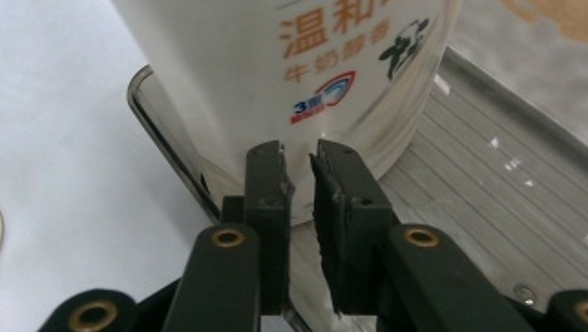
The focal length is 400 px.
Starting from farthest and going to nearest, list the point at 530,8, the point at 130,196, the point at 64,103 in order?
the point at 64,103, the point at 130,196, the point at 530,8

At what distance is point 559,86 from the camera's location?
180 millimetres

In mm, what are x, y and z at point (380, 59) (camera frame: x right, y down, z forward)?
(21, -26, 98)

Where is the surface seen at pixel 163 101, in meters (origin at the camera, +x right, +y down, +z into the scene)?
(-0.042, -0.021, 0.123)

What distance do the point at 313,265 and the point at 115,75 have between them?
15.9cm

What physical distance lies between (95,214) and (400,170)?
0.486 feet

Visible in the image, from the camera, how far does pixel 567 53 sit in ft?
0.551

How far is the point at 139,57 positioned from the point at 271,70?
0.606 feet

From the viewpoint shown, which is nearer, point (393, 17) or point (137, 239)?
point (393, 17)

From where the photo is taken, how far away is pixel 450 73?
0.681 feet

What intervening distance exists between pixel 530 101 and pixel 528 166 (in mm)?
34

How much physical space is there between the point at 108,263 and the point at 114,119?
0.080 m

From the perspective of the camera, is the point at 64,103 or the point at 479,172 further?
the point at 64,103

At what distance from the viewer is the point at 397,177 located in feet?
0.606

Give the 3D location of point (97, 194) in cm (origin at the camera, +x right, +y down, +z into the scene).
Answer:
(-9.9, 1.4, 19.4)

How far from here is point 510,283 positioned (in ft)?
0.537

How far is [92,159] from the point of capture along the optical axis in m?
0.203

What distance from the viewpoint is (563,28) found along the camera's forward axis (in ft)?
0.531

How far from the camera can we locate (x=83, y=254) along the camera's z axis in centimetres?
18.2

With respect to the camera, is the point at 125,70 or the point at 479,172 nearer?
the point at 479,172

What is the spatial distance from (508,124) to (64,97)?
238 mm

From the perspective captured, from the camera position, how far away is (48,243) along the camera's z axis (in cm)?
18.5

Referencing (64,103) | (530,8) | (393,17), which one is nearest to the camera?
(393,17)
